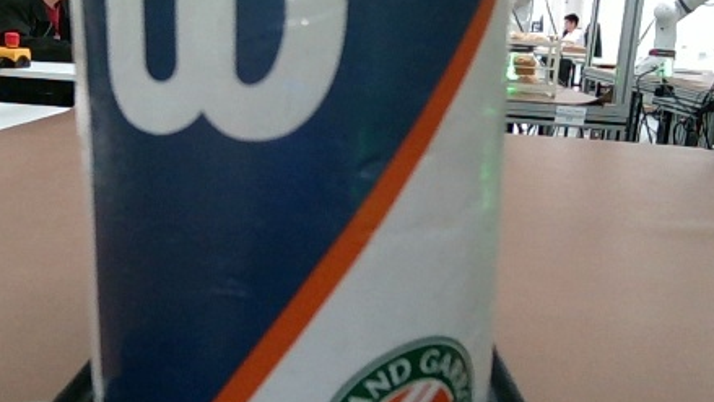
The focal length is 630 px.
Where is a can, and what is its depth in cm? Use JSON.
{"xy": [301, 153], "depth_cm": 8.2}
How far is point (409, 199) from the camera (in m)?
0.087
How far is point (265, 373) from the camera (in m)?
0.086
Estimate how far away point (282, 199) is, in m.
0.083
